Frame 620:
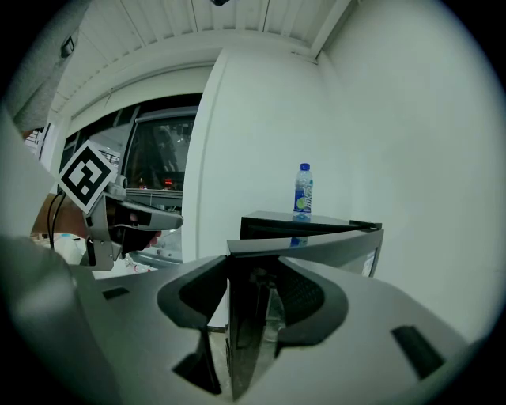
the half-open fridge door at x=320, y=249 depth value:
0.110 meters
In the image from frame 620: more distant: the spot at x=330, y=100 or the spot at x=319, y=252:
The spot at x=330, y=100
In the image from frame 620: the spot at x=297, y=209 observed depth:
0.431 meters
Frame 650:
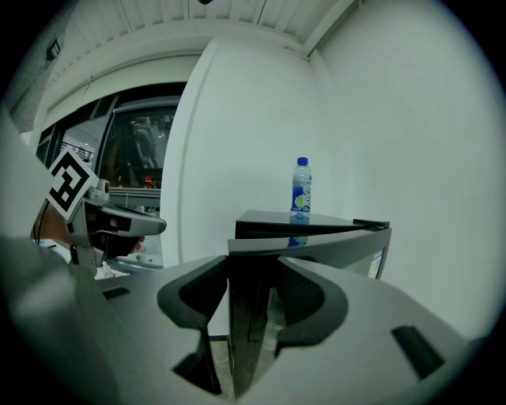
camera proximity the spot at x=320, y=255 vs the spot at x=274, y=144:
The spot at x=320, y=255
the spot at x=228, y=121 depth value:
0.594 meters
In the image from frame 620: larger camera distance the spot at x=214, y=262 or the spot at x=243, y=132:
The spot at x=243, y=132
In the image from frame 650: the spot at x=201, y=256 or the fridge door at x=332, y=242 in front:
The fridge door at x=332, y=242
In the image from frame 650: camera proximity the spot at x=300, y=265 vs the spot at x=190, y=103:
The spot at x=300, y=265
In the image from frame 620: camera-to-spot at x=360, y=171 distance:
0.591 meters
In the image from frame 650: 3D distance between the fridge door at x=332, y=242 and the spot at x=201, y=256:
0.622 meters
